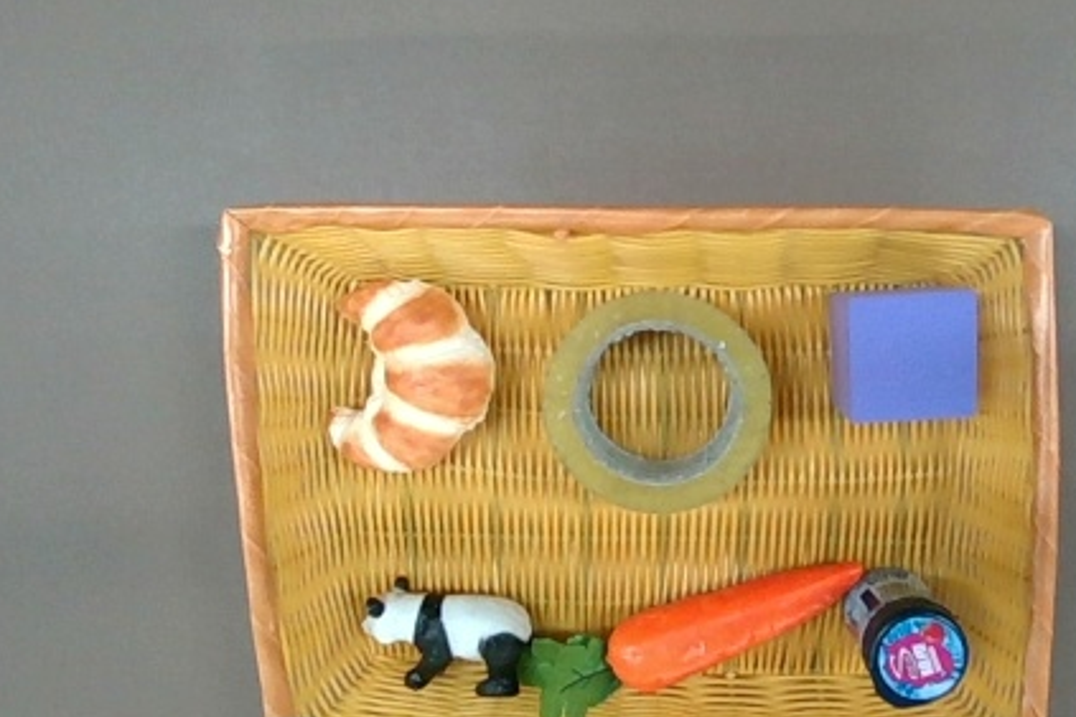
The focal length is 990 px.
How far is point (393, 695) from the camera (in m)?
0.529
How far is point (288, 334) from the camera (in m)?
0.500
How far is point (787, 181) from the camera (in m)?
0.522
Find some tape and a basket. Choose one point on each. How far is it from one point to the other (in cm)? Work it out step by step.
Tape: at (647, 484), depth ≈ 49.0 cm
Basket: at (947, 502), depth ≈ 53.0 cm
Offset across the image ≈ 16.1 cm
Depth offset = 53.0 - 49.0 = 4.0 cm
Straight-line distance = √(offset across the image² + depth offset²) = √(16.1² + 4.0²) = 16.6 cm
